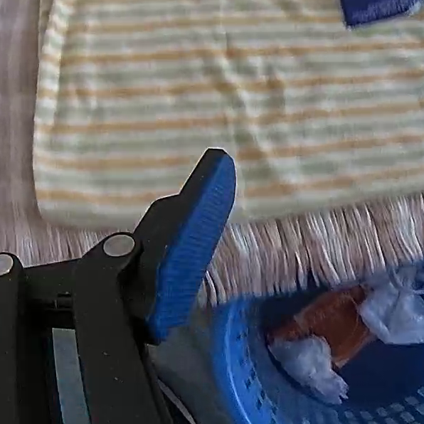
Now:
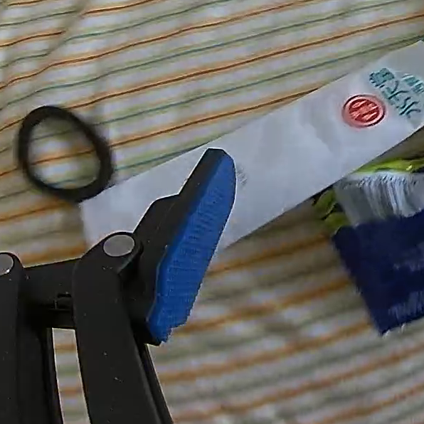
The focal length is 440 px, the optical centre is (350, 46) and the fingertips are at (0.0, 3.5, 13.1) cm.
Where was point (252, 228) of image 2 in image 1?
out of view
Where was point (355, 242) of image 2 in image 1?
out of view
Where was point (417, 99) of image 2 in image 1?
out of view
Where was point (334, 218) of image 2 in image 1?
out of view
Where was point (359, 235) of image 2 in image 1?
out of view
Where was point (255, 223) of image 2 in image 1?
out of view
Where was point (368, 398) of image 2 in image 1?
[328, 72]
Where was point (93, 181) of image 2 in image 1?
out of view
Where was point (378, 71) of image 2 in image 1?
out of view
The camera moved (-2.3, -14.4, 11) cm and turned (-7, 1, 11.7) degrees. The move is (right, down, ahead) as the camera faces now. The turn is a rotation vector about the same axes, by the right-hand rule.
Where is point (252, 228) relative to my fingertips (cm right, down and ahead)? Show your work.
Same point in image 1: out of view, so can't triangulate
Depth by eye ~ 13.0 cm
Right of the camera ~ -3.1 cm
Down from the camera ~ 5.8 cm
From the fingertips = (right, down, depth) - fingertips = (-3.1, 5.8, 13.0) - (0.0, 3.5, 13.1) = (-3.1, 2.3, -0.1) cm
Between the fingers? no
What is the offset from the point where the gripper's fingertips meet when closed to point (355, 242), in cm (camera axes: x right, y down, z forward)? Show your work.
Same point in image 1: out of view, so can't triangulate
Depth by eye ~ 14.0 cm
Right of the camera ~ 0.2 cm
Down from the camera ~ 6.7 cm
From the fingertips = (right, down, depth) - fingertips = (0.2, 6.7, 14.0) - (0.0, 3.5, 13.1) = (0.2, 3.2, 0.9) cm
Between the fingers? no
